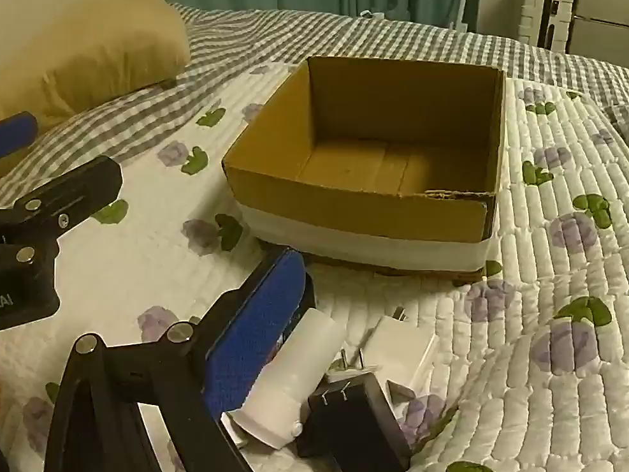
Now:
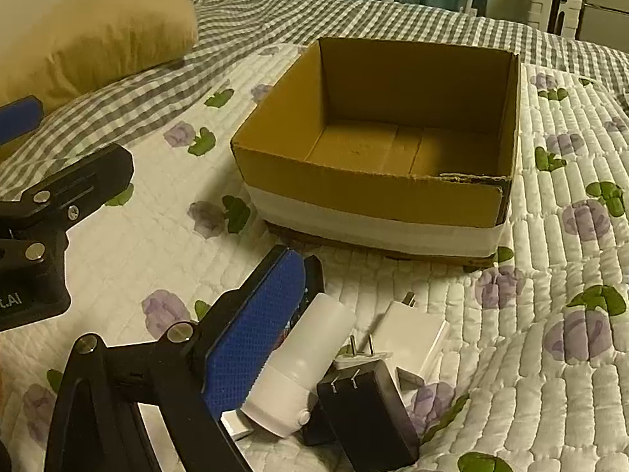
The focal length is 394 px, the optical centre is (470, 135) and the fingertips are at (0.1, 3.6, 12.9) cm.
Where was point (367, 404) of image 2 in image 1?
[358, 416]
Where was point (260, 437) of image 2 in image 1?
[255, 448]
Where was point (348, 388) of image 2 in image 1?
[339, 400]
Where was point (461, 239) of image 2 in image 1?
[449, 254]
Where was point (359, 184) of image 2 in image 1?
[349, 202]
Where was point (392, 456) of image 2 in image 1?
[384, 466]
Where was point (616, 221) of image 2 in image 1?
[603, 233]
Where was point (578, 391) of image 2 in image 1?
[565, 401]
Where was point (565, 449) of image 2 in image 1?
[551, 458]
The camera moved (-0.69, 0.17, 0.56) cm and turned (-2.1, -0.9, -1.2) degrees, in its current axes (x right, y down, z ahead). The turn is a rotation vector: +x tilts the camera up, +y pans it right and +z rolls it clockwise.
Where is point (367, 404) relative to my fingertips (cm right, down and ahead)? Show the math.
Same point in image 1: (358, 416)
Lens distortion: too large to triangulate
Depth ≈ 17.0 cm
Right of the camera ≈ -5.5 cm
Down from the camera ≈ 14.4 cm
From the fingertips = (right, down, depth) - fingertips = (-5.5, 14.4, 17.0) - (0.1, 3.6, 12.9) = (-5.6, 10.8, 4.1) cm
Is that point where the fingertips would close? no
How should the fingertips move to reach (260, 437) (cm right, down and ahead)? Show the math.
Same point in image 1: (255, 448)
Lens distortion: too large to triangulate
Depth ≈ 16.5 cm
Right of the camera ≈ -13.1 cm
Down from the camera ≈ 18.9 cm
From the fingertips = (right, down, depth) - fingertips = (-13.1, 18.9, 16.5) - (0.1, 3.6, 12.9) = (-13.2, 15.3, 3.6) cm
Is that point where the fingertips would close? no
